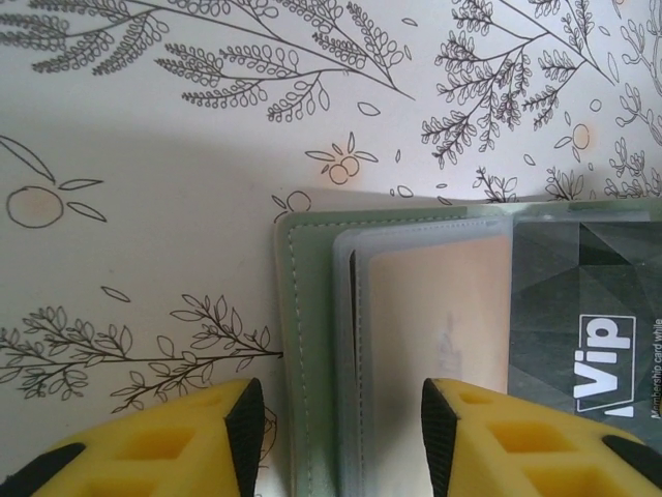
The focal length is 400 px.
**Question:** As seen in the photo, which lies farther from the camera: the dark grey card near (584, 300) or the flowery counter near (155, 207)?
**Answer:** the dark grey card

**Question:** Let me check the distance from the dark grey card near (584, 300) to the flowery counter near (155, 207).
**Answer:** 4.6 inches

**Question:** I'm trying to figure out if point (239, 266) or point (219, 445) is closer to the camera. Which?
**Answer:** point (219, 445)

**Question:** Estimate how far from the lens point (355, 411) is.
**Answer:** 3.8 inches

